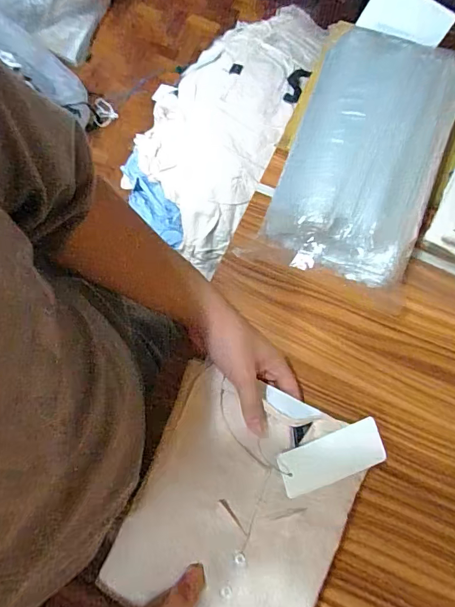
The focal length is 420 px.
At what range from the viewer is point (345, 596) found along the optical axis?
0.459m

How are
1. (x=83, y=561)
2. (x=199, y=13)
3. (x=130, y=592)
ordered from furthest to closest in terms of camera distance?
(x=199, y=13)
(x=130, y=592)
(x=83, y=561)

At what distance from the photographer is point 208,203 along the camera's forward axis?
2.916 ft

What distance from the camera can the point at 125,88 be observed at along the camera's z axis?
1544 mm

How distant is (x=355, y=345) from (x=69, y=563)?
0.360 meters

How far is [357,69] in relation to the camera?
481 millimetres

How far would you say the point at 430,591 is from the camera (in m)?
0.461

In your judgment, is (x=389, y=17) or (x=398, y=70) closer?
(x=398, y=70)

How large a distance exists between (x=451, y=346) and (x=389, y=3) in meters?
0.579

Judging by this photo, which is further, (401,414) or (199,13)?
(199,13)

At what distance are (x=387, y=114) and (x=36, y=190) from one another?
1.239 feet

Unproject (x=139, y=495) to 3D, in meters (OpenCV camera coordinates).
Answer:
(-0.092, 0.200, 0.452)

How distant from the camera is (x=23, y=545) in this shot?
266 mm

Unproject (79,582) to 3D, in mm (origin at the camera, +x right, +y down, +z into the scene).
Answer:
(-158, 299, 467)

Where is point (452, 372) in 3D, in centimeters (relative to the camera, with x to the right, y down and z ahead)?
(26.5, 8.0, 50.3)

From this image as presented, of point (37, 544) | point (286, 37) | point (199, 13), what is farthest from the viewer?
point (199, 13)

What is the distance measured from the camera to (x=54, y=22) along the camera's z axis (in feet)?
4.807

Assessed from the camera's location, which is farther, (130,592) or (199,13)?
(199,13)

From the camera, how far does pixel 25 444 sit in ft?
0.795

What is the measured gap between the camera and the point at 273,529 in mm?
436

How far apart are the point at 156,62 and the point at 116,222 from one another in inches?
54.37

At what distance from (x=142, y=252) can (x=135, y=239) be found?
0.044 feet

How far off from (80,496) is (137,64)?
1.587m
